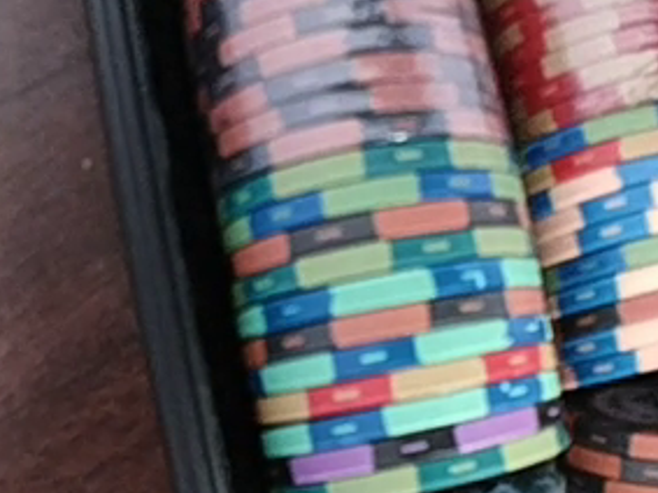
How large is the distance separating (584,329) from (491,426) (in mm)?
26

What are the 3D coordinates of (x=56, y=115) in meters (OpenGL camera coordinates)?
(-0.042, 0.021, -0.116)

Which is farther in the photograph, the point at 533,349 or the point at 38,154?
the point at 38,154

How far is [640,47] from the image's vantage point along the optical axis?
0.10 metres

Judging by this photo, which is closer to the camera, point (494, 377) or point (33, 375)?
point (494, 377)

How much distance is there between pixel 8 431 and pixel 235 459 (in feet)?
0.14

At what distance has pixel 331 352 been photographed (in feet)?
0.27

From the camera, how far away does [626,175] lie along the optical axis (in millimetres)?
98

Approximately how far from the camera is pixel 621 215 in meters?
0.10

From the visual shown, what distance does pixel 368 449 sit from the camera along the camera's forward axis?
0.269 ft

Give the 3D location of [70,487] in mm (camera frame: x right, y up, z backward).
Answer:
(-39, -36, -110)

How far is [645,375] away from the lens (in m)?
0.10

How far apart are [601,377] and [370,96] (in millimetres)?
49

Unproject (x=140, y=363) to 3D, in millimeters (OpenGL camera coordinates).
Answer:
(-29, -18, -115)

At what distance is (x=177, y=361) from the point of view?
0.09 m

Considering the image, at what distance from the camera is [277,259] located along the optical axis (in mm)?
86

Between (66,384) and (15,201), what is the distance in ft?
0.10

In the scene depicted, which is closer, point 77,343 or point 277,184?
point 277,184

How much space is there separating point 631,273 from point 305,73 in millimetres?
49

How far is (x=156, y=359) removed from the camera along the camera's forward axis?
85 millimetres
